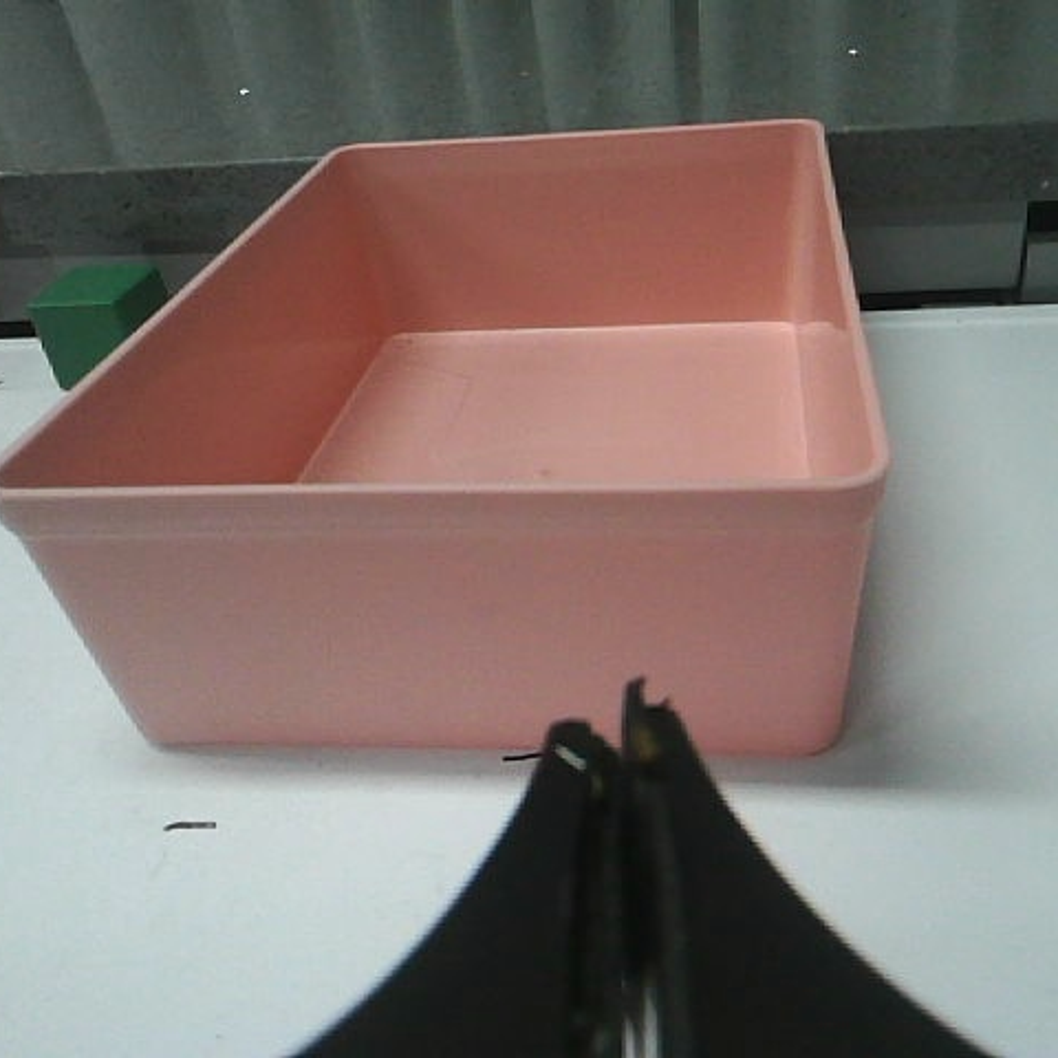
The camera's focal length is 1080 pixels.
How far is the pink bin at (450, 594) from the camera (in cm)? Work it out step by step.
True size ≈ 23.8 cm
Edges: (25, 438), (884, 438)
Size in pixels = 884 - 25 = 859 px
Distance = focal length * true size / size in pixels = 1080 * 23.8 / 859 = 29.9 cm
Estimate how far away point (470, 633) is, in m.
0.30
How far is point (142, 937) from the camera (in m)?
0.29
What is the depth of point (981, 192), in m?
0.54
